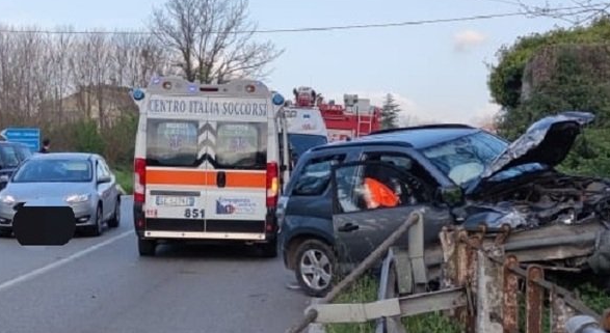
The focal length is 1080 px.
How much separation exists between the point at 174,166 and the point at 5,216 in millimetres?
4915

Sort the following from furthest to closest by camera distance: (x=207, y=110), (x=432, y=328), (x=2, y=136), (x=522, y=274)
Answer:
(x=2, y=136) > (x=207, y=110) > (x=432, y=328) > (x=522, y=274)

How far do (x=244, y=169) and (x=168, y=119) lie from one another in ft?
4.54

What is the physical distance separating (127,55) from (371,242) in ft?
182

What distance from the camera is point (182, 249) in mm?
17888

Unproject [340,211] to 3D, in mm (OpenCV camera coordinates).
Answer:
(389, 497, 12005)

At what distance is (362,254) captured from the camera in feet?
38.5

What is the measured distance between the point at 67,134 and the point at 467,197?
133 feet

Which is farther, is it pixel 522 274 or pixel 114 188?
pixel 114 188

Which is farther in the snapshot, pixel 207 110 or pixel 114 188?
pixel 114 188

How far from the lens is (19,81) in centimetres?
5904

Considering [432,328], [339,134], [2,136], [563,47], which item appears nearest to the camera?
[432,328]

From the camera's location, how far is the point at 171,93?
53.5ft

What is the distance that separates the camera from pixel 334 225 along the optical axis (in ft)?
39.6

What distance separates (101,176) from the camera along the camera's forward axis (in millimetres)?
21539

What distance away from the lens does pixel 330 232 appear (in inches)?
482

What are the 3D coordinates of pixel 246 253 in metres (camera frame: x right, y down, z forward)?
(-0.95, 1.42, 17.56)

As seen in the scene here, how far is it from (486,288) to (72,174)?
15473mm

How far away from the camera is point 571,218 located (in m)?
9.40

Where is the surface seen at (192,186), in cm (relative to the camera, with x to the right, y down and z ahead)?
(-168, 30, 1612)

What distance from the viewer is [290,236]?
12.8m

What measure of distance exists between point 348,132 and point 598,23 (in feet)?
76.1
